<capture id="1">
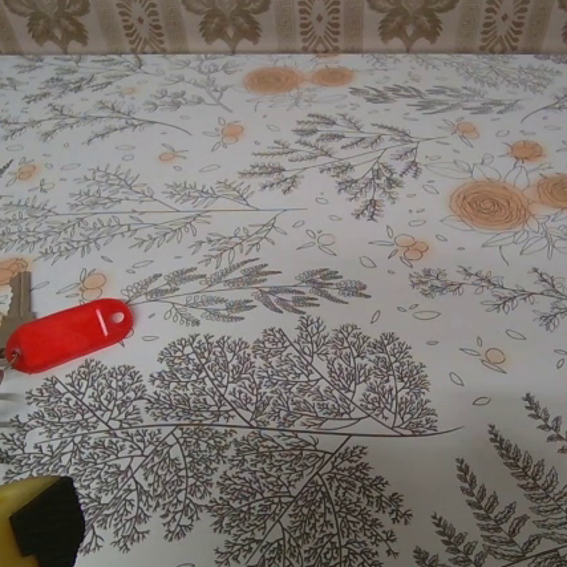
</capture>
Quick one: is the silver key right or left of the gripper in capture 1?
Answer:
Left.
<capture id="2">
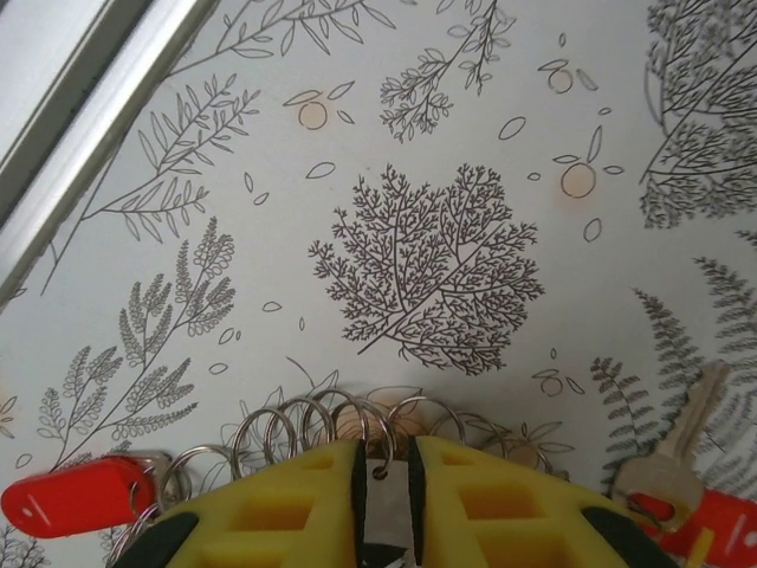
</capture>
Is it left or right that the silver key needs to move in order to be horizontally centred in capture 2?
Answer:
Left.
